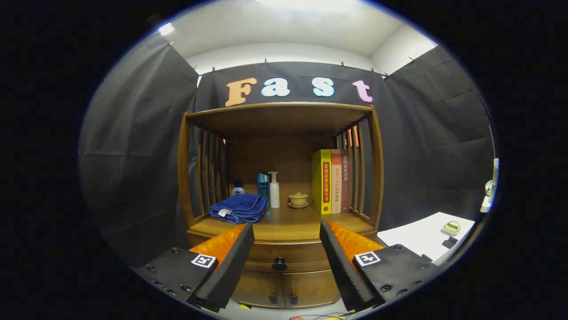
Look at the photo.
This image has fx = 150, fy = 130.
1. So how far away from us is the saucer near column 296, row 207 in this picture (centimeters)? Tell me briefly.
About 63.9 centimetres from the camera.
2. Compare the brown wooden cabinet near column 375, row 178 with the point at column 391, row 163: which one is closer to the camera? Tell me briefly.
The brown wooden cabinet near column 375, row 178 is nearer.
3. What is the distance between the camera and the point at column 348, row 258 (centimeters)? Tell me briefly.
About 7.1 centimetres.
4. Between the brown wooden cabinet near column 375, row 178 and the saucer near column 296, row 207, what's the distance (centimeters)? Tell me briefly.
I'd say 38.4 centimetres.
